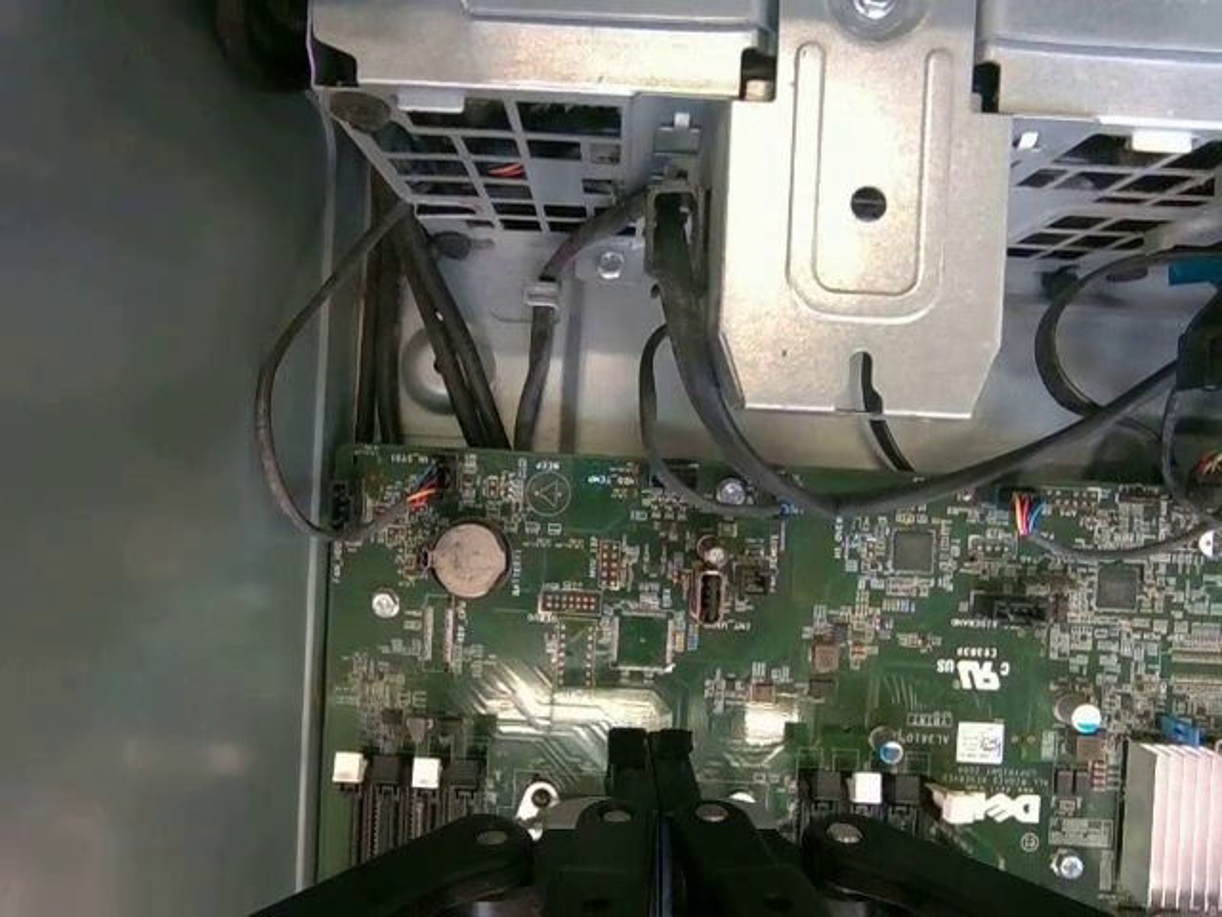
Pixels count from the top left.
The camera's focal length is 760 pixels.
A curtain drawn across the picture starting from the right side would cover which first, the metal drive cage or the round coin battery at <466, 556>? the metal drive cage
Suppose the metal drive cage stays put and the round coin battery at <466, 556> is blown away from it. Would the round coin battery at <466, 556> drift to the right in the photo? no
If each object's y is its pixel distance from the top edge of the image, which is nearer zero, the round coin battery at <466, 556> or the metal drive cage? the metal drive cage
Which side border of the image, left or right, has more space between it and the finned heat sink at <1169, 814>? left
